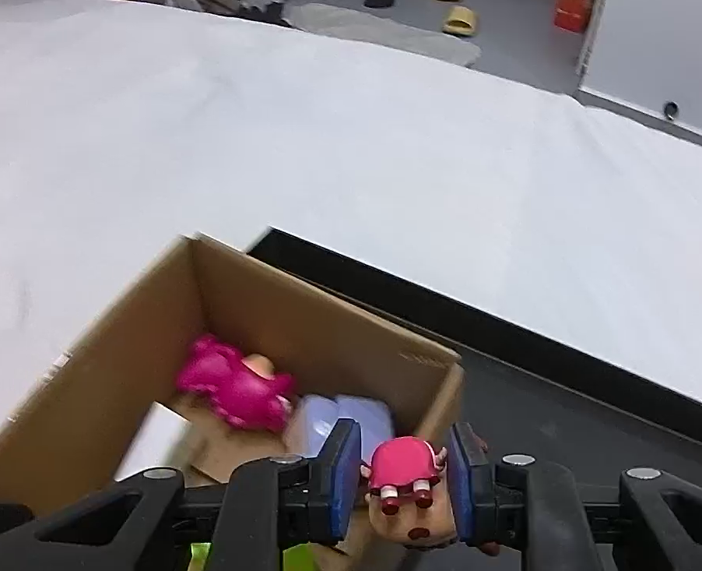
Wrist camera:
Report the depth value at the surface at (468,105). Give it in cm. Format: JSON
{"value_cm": 60.1}

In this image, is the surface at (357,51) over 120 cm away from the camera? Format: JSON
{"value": false}

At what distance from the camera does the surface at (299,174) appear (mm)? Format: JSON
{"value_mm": 508}

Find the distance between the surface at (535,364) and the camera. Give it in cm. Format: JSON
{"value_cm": 34.8}

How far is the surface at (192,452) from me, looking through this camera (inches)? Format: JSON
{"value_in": 11.8}

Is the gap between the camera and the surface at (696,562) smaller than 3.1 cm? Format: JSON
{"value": false}

